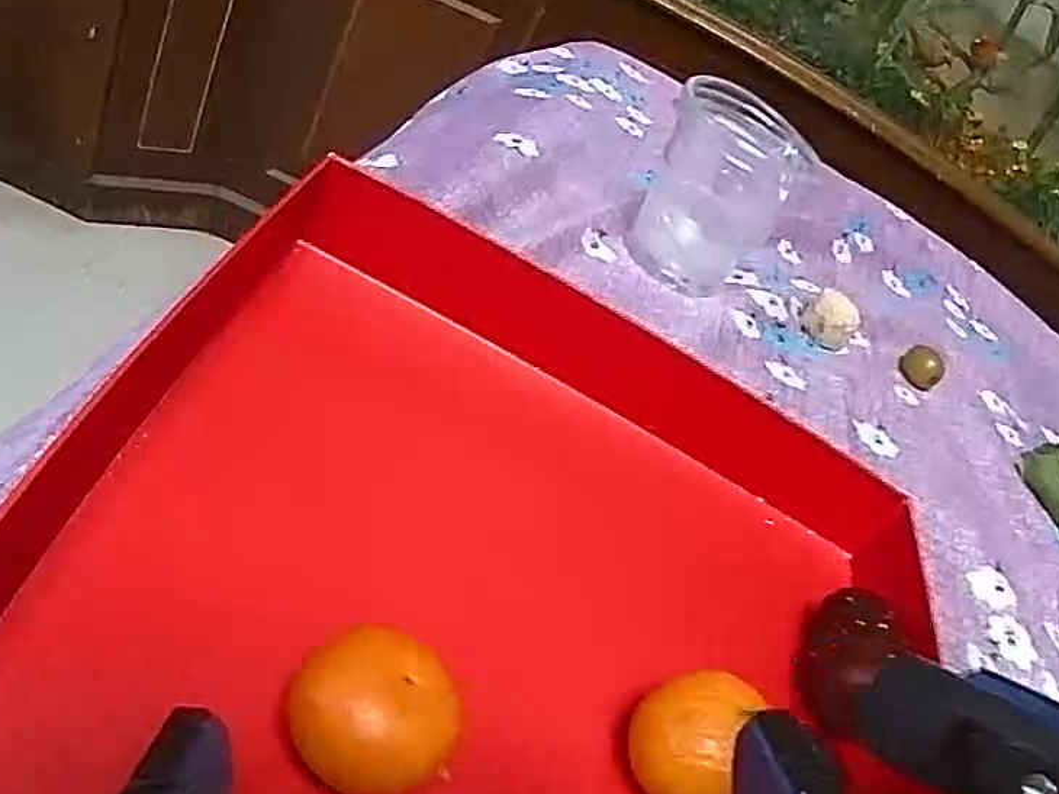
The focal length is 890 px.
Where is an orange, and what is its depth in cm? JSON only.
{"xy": [370, 703], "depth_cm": 15.8}
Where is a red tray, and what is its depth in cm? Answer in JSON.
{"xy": [379, 415], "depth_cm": 24.6}
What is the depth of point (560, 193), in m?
0.414
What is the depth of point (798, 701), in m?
0.250
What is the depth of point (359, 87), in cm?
134.6
